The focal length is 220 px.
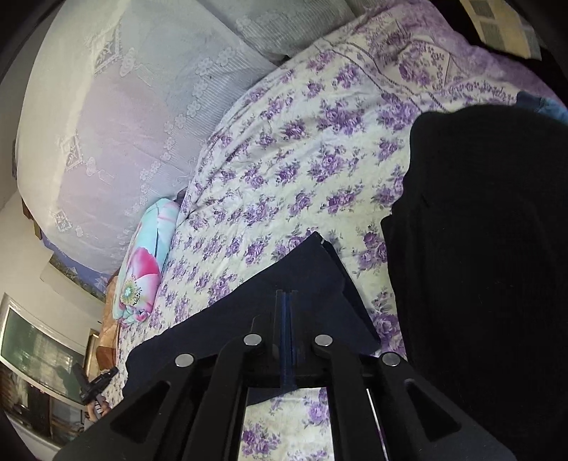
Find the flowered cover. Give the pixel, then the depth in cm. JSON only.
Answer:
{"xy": [302, 160], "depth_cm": 38.3}

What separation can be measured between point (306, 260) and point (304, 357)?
0.166 m

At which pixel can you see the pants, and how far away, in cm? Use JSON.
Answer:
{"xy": [284, 277], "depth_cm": 24.8}

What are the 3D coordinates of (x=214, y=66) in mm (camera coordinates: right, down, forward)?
(-168, -409, 373)

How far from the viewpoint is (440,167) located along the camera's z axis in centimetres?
10.5

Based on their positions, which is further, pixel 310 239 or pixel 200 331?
pixel 200 331

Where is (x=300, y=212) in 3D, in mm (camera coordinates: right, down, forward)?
(22, -43, 325)

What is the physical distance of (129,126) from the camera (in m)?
0.488

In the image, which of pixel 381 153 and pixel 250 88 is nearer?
pixel 381 153

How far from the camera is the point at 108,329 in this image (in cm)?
70.4

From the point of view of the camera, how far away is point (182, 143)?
1.834 ft

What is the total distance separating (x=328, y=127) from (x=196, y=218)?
0.446 meters

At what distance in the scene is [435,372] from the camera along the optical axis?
9.7cm

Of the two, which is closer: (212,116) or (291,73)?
(291,73)

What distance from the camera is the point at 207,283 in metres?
0.410

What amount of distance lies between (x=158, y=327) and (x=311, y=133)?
0.581m

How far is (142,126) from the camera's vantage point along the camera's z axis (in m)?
0.496

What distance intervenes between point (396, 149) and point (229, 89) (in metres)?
0.415

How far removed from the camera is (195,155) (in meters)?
0.593
